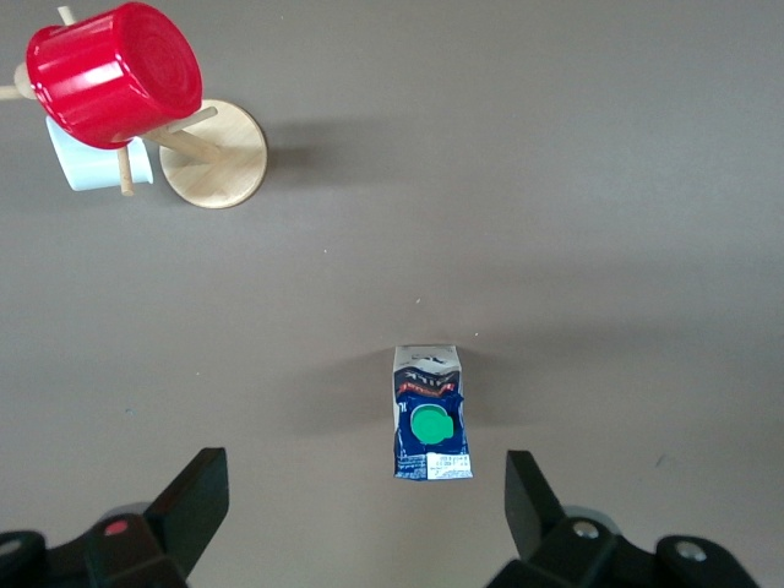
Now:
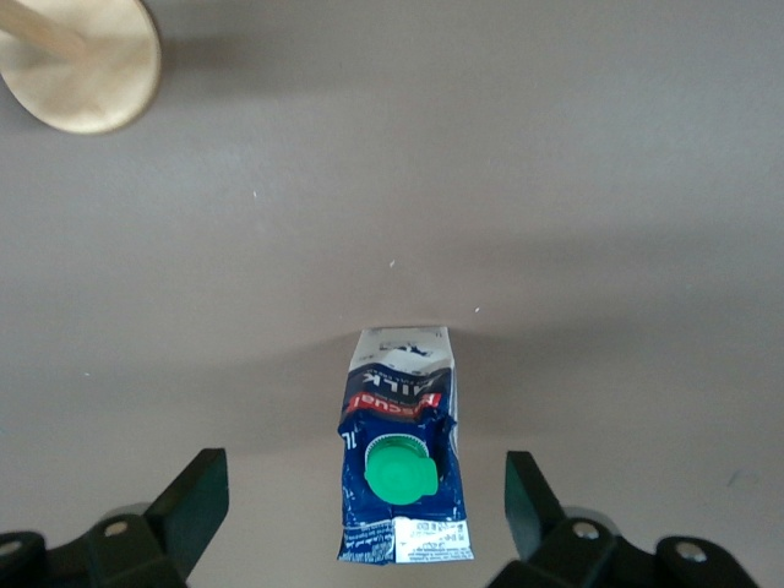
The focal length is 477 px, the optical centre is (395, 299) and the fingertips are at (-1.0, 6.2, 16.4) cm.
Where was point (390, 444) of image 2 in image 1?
[426, 409]
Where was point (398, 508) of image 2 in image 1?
[429, 447]
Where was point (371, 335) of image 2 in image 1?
[403, 350]
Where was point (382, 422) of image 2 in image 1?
[421, 397]
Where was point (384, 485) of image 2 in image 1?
[422, 432]
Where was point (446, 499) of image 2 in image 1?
[458, 441]
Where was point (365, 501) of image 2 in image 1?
[411, 442]
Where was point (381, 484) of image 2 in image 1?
[420, 432]
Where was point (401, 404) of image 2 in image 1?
[430, 390]
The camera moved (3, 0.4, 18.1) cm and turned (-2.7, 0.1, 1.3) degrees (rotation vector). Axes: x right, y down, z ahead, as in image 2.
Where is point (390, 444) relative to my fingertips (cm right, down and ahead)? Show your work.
Same point in image 1: (426, 409)
Lens distortion: small
Corrected for the turn = (426, 409) rotated by (2.7, -0.1, -1.3) degrees = (427, 385)
Disparity in y = 385 - 444 = -59 px
Pixels from centre = 385 - 299 = 86 px
Depth = (focal length × move down - pixels from centre × move ahead) / disparity = (477 × 0.4 - 86 × 18.1) / (-59) = (190.8 - 1556.6) / (-59) = -1365.8 / (-59) = 23.1 cm
Right of the camera = (x - centre x) × depth / focal length = (390 - 395) × 23.1 / 477 = -0.2 cm
Down from the camera = (y - centre y) × depth / focal length = (444 - 299) × 23.1 / 477 = 7.0 cm
Offset = (right, down, depth) - fingertips = (-0.2, 7.0, 23.1) - (-1.0, 6.2, 16.4) = (0.8, 0.8, 6.7) cm
Between the fingers? no
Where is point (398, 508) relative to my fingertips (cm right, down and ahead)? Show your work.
Same point in image 1: (429, 447)
Lens distortion: small
Corrected for the turn = (429, 447) rotated by (2.7, -0.1, -1.3) degrees = (431, 422)
Disparity in y = 422 - 508 = -86 px
Pixels from centre = 422 - 299 = 123 px
Depth = (focal length × move down - pixels from centre × move ahead) / disparity = (477 × 0.4 - 123 × 18.1) / (-86) = (190.8 - 2226.3) / (-86) = -2035.5 / (-86) = 23.7 cm
Right of the camera = (x - centre x) × depth / focal length = (398 - 395) × 23.7 / 477 = 0.1 cm
Down from the camera = (y - centre y) × depth / focal length = (508 - 299) × 23.7 / 477 = 10.4 cm
Offset = (right, down, depth) - fingertips = (0.1, 10.4, 23.7) - (-1.0, 6.2, 16.4) = (1.1, 4.2, 7.3) cm
Between the fingers? no
